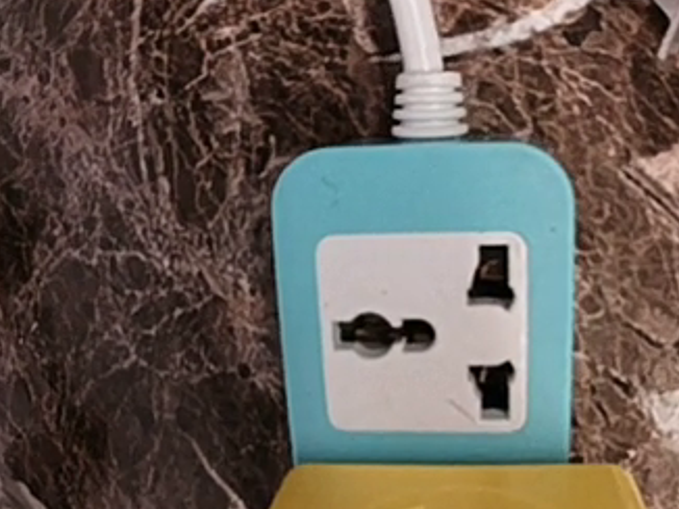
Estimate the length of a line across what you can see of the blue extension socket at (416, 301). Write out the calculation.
True size ≈ 4.8 cm
Endpoints: (280, 301), (571, 301)
Size in pixels = 571 - 280 = 291 px
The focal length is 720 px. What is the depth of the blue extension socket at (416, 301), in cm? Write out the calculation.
Depth = focal length × true size / size in pixels = 720 × 4.8 / 291 = 11.9 cm
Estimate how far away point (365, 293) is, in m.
0.116
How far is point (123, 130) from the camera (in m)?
0.144
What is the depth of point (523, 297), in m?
0.113
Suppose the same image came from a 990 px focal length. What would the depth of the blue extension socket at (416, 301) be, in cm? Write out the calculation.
Depth = focal length × true size / size in pixels = 990 × 4.8 / 291 = 16.3 cm
